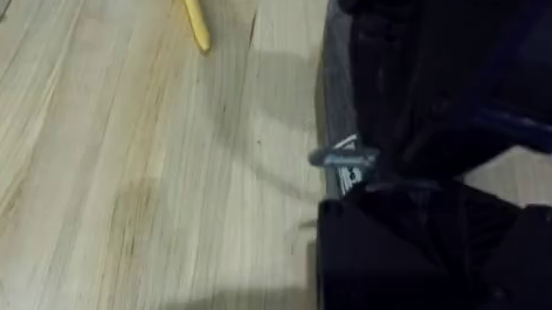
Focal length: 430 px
Ranking point 40,54 and point 245,256 by distance from the camera, which comes out farther?

point 40,54

What's nearer the camera in this picture, point 259,253 or point 124,71?

point 259,253

What is the distance between the camera and point 230,102?

roughly 30.0 cm

If you measured straight from point 176,124 to point 245,256 with a ruler, what would you get?

roughly 10.3 cm

What distance is point 176,124 from the camera at?

roughly 29.8 cm

the depth at point 161,273?

roughly 26.1 cm

Estimate the true distance between point 124,71 and point 230,102.

roughly 8.4 cm

